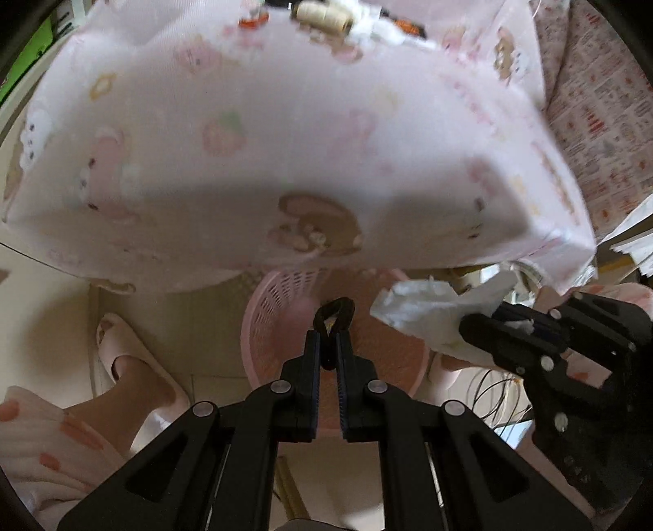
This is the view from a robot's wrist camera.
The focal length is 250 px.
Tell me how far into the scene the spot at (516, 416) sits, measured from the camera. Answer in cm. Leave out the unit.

57.6

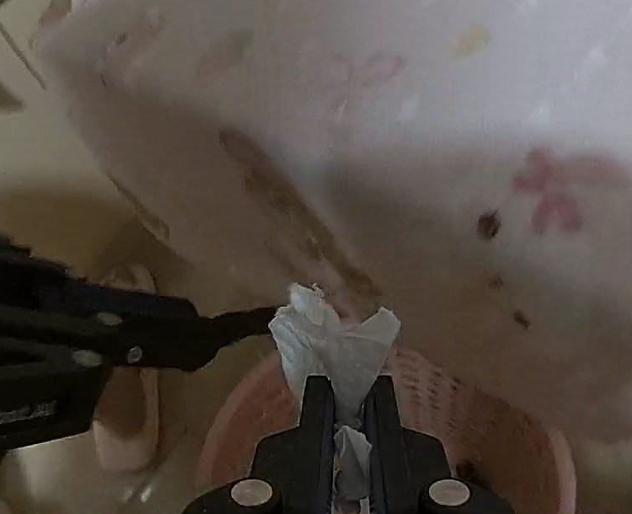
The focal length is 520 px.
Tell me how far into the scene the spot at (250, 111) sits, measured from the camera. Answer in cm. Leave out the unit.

17.5

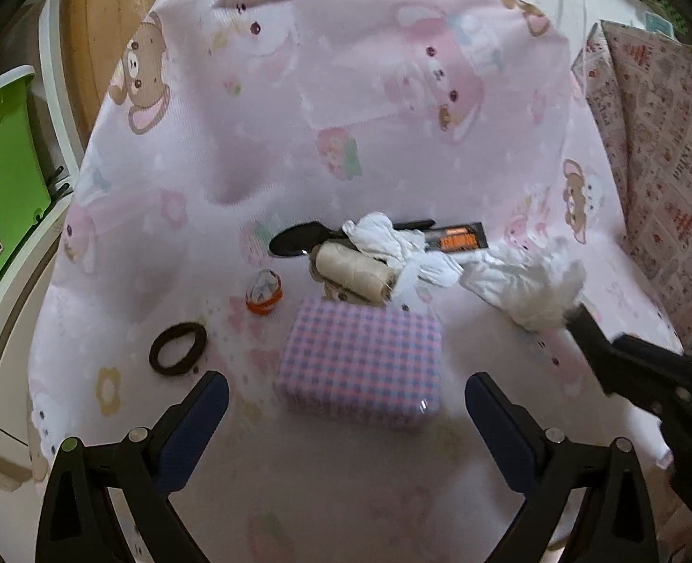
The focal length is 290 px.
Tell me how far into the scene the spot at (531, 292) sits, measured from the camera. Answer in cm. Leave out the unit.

15.0

